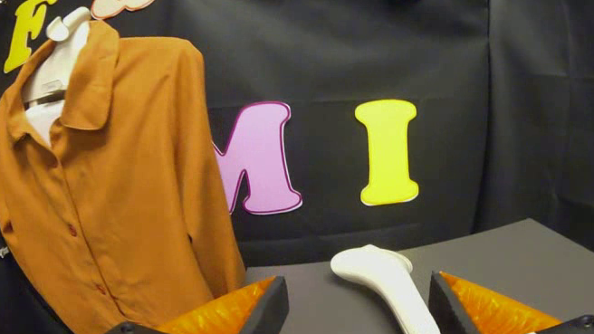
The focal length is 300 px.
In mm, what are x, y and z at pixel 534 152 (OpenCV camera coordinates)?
(680, -43, 658)

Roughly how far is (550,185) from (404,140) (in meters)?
0.47

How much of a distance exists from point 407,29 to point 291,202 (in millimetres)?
628

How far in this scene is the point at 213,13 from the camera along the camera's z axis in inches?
25.52

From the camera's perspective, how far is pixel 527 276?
0.899 ft

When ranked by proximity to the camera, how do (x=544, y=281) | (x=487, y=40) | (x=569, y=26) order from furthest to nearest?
1. (x=487, y=40)
2. (x=569, y=26)
3. (x=544, y=281)

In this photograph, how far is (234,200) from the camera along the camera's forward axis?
747 millimetres

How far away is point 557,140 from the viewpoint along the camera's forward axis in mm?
581

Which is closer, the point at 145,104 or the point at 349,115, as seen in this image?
the point at 145,104

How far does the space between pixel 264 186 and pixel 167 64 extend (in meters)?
0.50

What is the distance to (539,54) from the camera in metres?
0.57

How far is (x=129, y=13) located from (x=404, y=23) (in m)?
0.77

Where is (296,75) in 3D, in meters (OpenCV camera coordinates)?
(-0.008, -0.259, 0.708)

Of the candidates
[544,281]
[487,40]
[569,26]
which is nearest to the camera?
[544,281]

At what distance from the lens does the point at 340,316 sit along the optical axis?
310 mm

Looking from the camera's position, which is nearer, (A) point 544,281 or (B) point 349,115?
(A) point 544,281

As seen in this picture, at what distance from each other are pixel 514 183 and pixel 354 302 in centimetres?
73.0

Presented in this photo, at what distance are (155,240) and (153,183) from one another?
2.77 inches

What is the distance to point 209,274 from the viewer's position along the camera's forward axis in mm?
323

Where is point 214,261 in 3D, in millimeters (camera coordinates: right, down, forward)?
(-104, 128, 333)

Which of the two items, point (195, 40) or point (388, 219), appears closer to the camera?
point (195, 40)

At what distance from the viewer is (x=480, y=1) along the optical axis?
2.172 ft

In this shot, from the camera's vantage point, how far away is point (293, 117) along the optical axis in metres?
0.73
